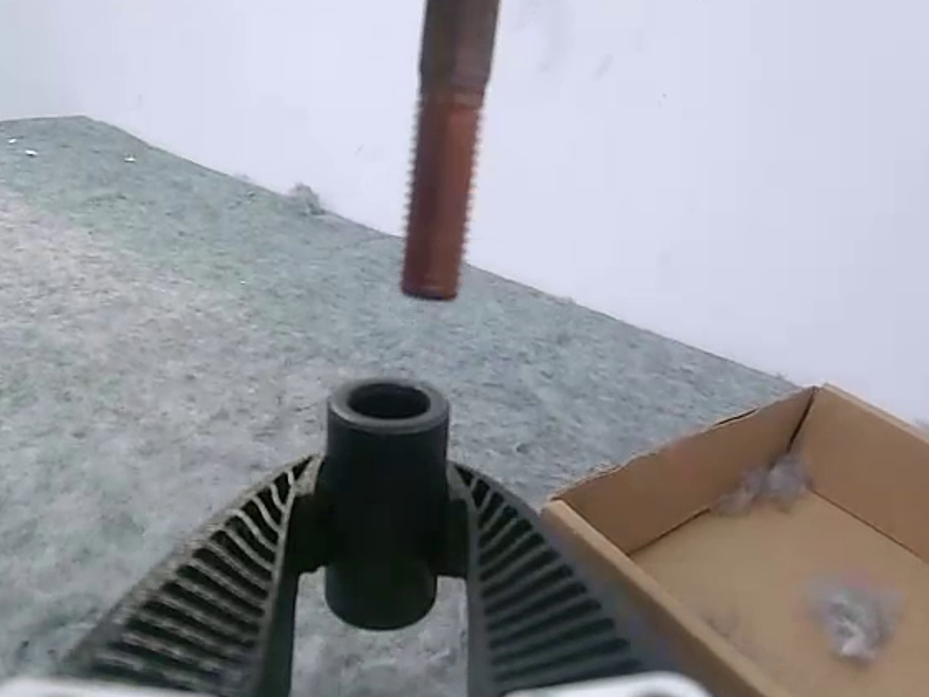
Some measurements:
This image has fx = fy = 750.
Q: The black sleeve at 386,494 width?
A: 19 mm
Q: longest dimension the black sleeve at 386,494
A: 40 mm
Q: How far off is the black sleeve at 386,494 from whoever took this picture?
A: 112 mm
